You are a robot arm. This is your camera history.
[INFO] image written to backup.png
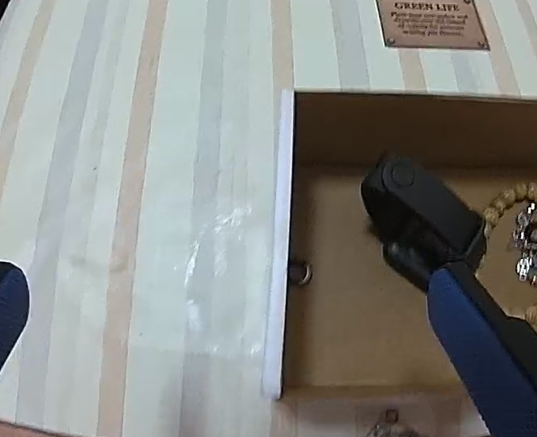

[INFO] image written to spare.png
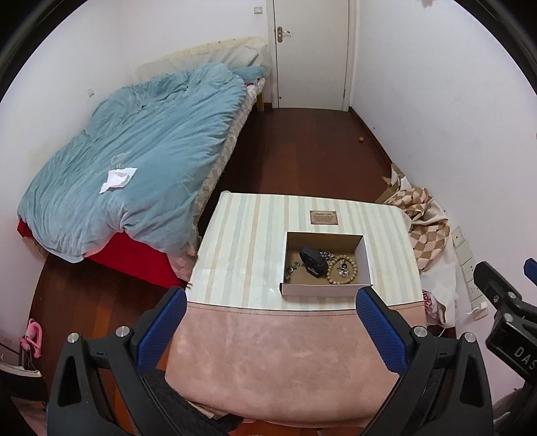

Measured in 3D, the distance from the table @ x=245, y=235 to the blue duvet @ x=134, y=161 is 16.0 inches.
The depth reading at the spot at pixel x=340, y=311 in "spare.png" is 15.5 inches.
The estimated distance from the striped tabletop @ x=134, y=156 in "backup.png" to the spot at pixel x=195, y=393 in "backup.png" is 5.2 inches.
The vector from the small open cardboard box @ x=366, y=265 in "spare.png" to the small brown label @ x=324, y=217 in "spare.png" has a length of 7.8 inches.
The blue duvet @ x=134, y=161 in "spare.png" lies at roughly 19.6 inches from the camera.
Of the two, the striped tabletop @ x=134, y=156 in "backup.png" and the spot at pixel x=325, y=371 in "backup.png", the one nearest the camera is the spot at pixel x=325, y=371 in "backup.png".
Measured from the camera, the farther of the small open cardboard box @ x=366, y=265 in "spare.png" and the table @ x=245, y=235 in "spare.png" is the table.
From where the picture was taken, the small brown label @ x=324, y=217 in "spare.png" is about 21.6 inches away.
